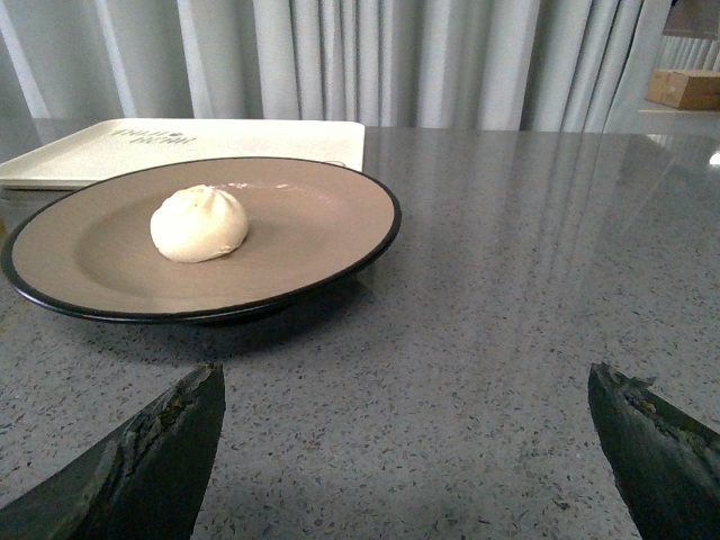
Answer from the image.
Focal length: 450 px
**Question:** Which way is the plate at (x=83, y=258) from the gripper, left or right?
**Answer:** My answer: left.

**Question:** How far in the gripper's pointing direction does the plate at (x=83, y=258) lie beyond the fingertips?
**Answer:** Still 0.150 metres.

